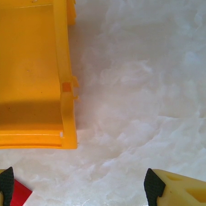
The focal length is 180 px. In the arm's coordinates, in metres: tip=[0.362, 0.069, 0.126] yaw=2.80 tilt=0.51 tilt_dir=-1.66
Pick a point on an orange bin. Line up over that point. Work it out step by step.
Orange bin: pixel (64, 90)
Where the gripper would land: (91, 144)
Gap right in the image ≈ -0.015 m
Gap up in the image ≈ 0.052 m
Image right, in the arm's axes = (cos(yaw), sin(yaw)) = (cos(2.80), sin(2.80)) = (-0.942, 0.335)
Image up, in the arm's axes = (-sin(yaw), cos(yaw)) = (-0.335, -0.942)
Move = gap right × image right + gap up × image up = -0.015 × (-0.942, 0.335) + 0.052 × (-0.335, -0.942) = (-0.003, -0.054) m
Target = tip + move = (0.362, 0.069) + (-0.003, -0.054) = (0.359, 0.015) m
Length of the move = √((-0.003)² + (-0.054)²) = 0.054 m
Already lined up (within 0.02 m)? 0.054 ≥ 0.02, so no
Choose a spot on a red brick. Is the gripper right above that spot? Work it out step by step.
Red brick: pixel (19, 198)
Where the gripper would land: (91, 144)
Gap right in the image ≈ -0.082 m
Gap up in the image ≈ -0.061 m
Image right, in the arm's axes = (cos(yaw), sin(yaw)) = (cos(2.80), sin(2.80)) = (-0.942, 0.335)
Image up, in the arm's axes = (-sin(yaw), cos(yaw)) = (-0.335, -0.942)
Move = gap right × image right + gap up × image up = -0.082 × (-0.942, 0.335) + (-0.061) × (-0.335, -0.942) = (0.098, 0.030) m
Target = tip + move = (0.362, 0.069) + (0.098, 0.030) = (0.460, 0.099) m
Length of the move = √(0.098² + 0.030²) = 0.102 m
Lined up (within 0.02 m)? 0.102 ≥ 0.02, so no
